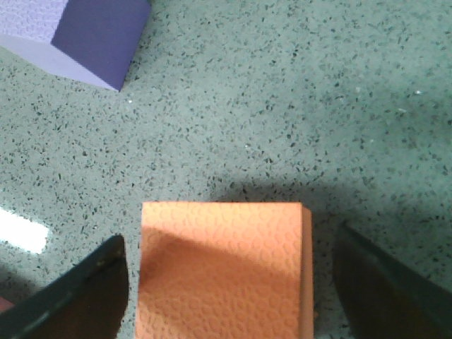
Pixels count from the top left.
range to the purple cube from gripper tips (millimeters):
136
